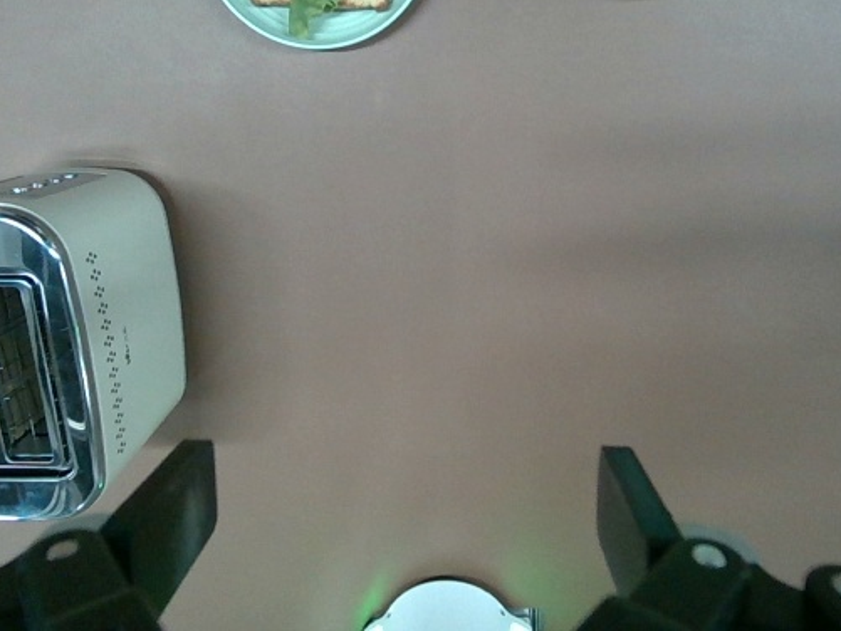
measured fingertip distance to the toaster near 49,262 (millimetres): 389
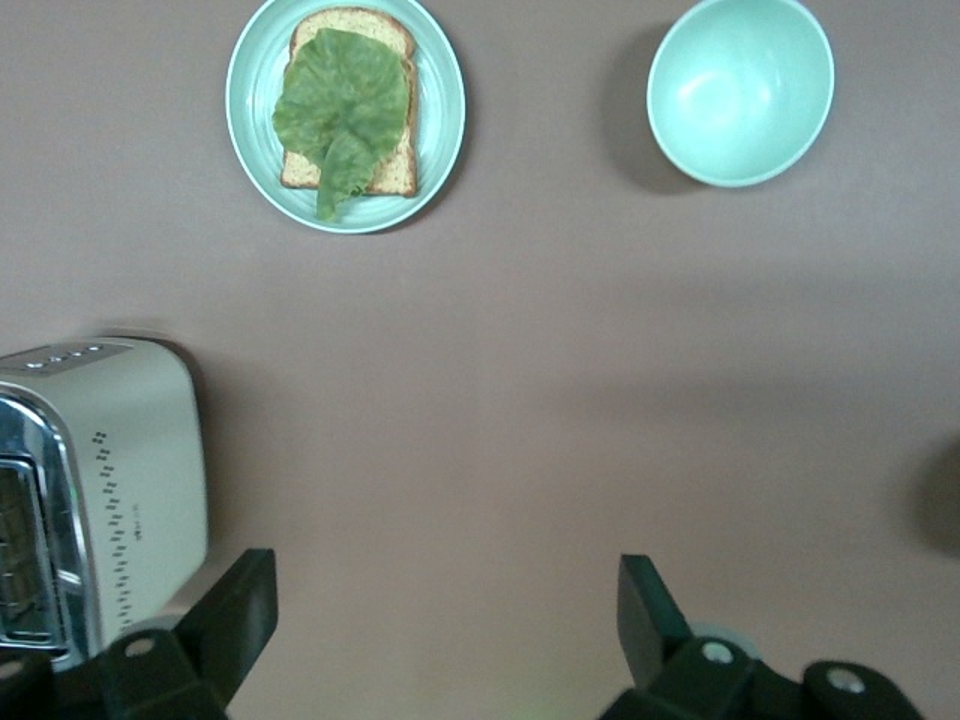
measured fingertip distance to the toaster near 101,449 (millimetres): 376
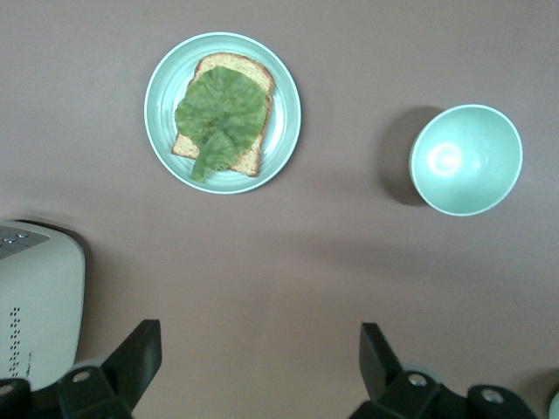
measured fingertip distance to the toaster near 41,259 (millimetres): 367
